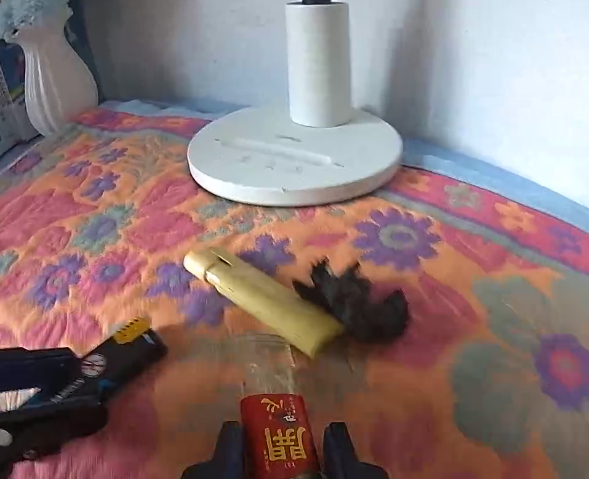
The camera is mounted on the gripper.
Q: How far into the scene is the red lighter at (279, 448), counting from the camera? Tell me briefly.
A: The red lighter at (279, 448) is at a depth of 4.0 inches.
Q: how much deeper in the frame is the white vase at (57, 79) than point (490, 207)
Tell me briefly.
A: Behind point (490, 207), at a greater camera distance, sits the white vase at (57, 79), by 5.1 inches.
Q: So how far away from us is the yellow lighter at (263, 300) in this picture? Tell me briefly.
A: In camera coordinates, the yellow lighter at (263, 300) has a depth of 6.1 inches.
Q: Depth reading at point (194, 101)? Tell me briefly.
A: The estimated depth of point (194, 101) from the camera is 17.6 inches.
